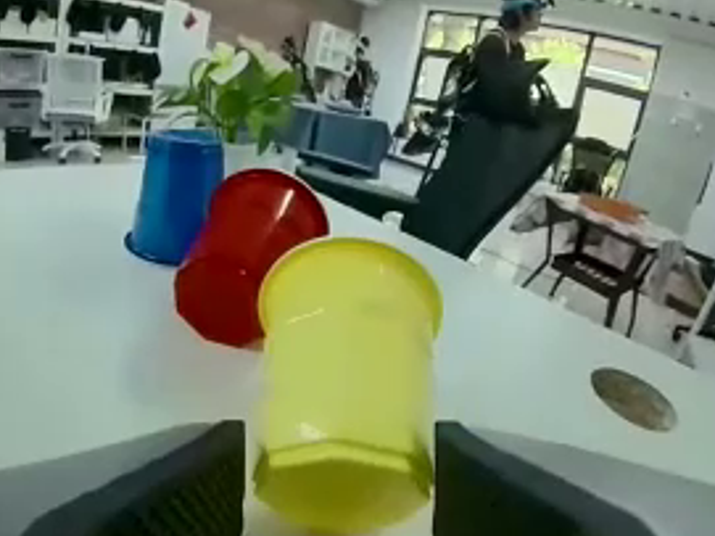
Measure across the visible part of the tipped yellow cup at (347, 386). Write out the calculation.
Real size ≈ 9.0 cm
Edge pixels: (342, 531), (353, 238)
Size in the image = √((353 - 342)² + (531 - 238)²) = 293 px
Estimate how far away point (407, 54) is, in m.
5.397
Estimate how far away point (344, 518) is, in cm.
9.5
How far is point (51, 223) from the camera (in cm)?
25.8
